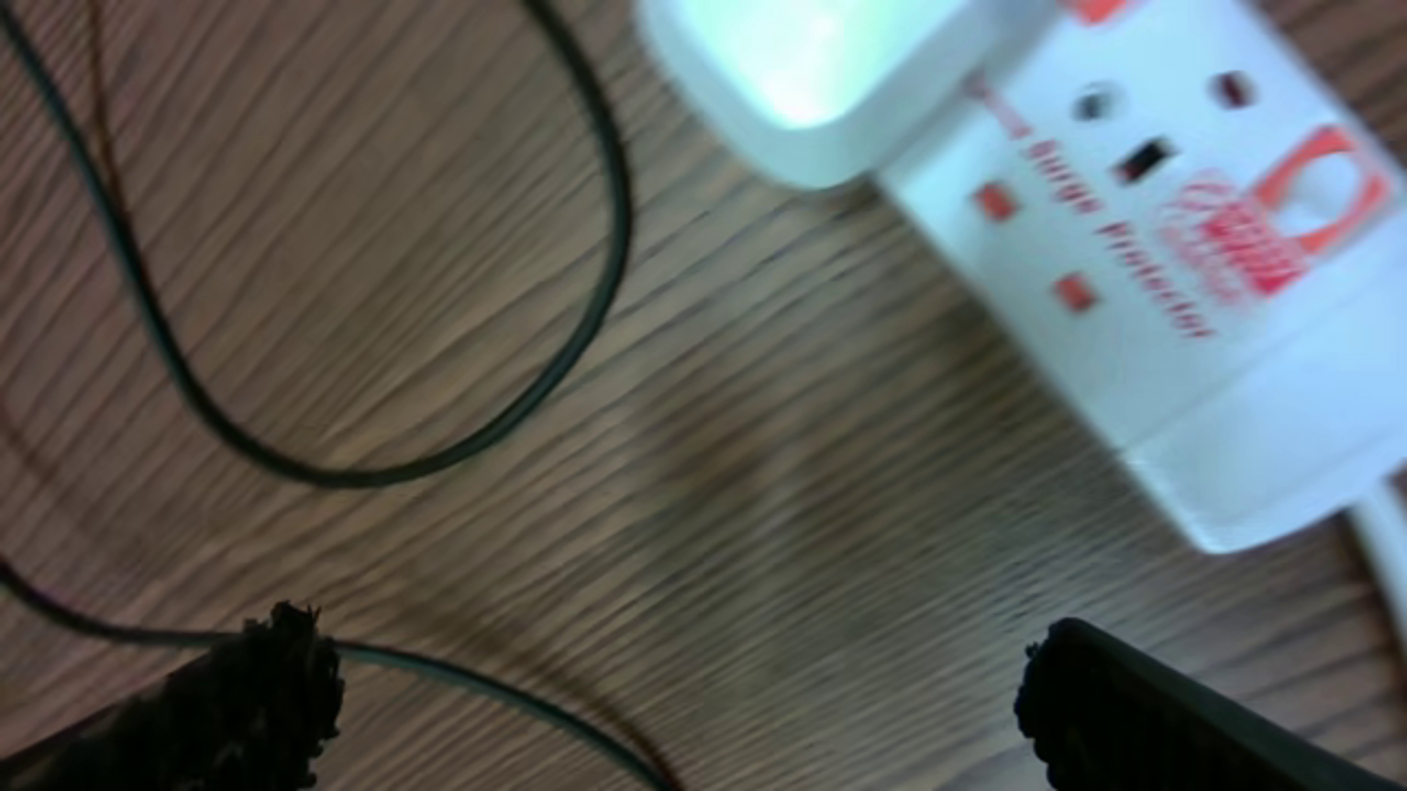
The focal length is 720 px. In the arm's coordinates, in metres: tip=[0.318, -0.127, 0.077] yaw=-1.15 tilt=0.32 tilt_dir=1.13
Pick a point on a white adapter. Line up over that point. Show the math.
White adapter: at (1135, 172)
Where the gripper would land: (771, 468)
Offset right in the image ≈ 0.067 m
Offset up in the image ≈ 0.066 m
Image right, in the arm's axes = (cos(yaw), sin(yaw)) = (cos(-1.15), sin(-1.15)) = (0.408, -0.913)
Image up, in the arm's axes = (-sin(yaw), cos(yaw)) = (0.913, 0.408)
Move = offset right × image right + offset up × image up = 0.067 × (0.408, -0.913) + 0.066 × (0.913, 0.408) = (0.088, -0.034) m
Target = tip + move = (0.318, -0.127) + (0.088, -0.034) = (0.406, -0.161) m
Length of the move = √(0.088² + (-0.034)²) = 0.094 m
Lined up already (within 0.02 m)? 0.094 ≥ 0.02, so no
